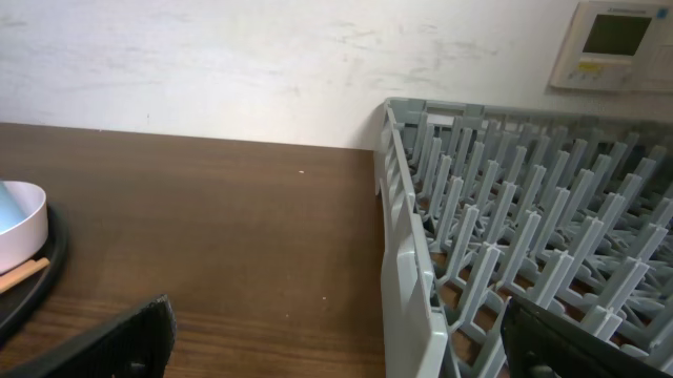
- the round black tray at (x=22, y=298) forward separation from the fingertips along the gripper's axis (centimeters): 14.8
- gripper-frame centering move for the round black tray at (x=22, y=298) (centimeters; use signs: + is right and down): [-26.5, 13.4]
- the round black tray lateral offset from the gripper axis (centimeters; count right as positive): -26.5
